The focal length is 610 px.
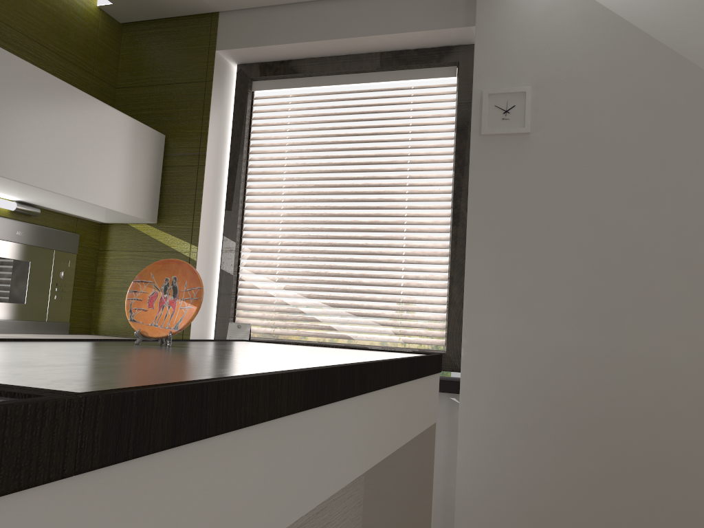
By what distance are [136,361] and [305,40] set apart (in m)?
2.29

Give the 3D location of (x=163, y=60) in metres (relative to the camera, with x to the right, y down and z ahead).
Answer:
(-0.93, -1.01, 3.02)

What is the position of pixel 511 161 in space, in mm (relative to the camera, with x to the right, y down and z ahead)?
(609, -389, 2322)

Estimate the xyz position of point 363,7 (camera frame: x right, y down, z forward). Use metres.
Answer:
(0.05, -1.15, 2.72)

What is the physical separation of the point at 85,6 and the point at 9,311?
57.8 inches

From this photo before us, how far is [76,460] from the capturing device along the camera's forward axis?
41cm

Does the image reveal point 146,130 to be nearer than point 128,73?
Yes

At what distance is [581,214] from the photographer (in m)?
2.22

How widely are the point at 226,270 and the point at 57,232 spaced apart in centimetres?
76

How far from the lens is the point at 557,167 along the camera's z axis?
2.27 metres

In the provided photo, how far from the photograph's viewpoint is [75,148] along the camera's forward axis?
7.85 feet

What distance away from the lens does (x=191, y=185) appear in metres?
2.88

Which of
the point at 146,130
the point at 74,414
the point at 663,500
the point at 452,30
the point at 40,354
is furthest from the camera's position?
the point at 146,130

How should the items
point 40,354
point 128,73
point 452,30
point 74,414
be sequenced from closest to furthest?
1. point 74,414
2. point 40,354
3. point 452,30
4. point 128,73

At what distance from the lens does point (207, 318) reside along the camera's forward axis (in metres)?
2.93

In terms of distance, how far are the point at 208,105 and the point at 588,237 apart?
1815 mm

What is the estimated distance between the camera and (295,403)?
30.3 inches

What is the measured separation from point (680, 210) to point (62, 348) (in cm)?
199

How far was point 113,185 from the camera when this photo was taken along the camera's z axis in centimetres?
260

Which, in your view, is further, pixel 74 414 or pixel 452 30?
pixel 452 30

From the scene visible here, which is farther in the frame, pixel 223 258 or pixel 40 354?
pixel 223 258

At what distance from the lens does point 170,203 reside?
9.53 feet

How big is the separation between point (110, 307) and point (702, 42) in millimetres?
2721
